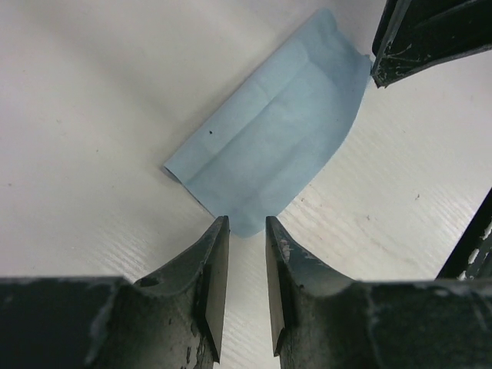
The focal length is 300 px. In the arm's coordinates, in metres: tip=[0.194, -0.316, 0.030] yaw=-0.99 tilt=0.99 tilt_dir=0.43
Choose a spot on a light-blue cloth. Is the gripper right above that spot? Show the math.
Light-blue cloth: pixel (272, 136)
Spot straight below the gripper: (239, 221)
Gap right in the picture ≈ 0.019 m
Gap up in the picture ≈ 0.050 m
Picture right, in the arm's axes = (cos(yaw), sin(yaw)) = (cos(-0.99), sin(-0.99)) = (0.549, -0.836)
Picture up, in the arm's axes = (-sin(yaw), cos(yaw)) = (0.836, 0.549)
Move = gap right × picture right + gap up × picture up = 0.019 × (0.549, -0.836) + 0.050 × (0.836, 0.549) = (0.052, 0.012) m
Goal = tip + move = (0.194, -0.316) + (0.052, 0.012) = (0.246, -0.304) m
Distance to move = √(0.052² + 0.012²) = 0.053 m
Lined up (within 0.02 m)? 0.053 ≥ 0.02, so no
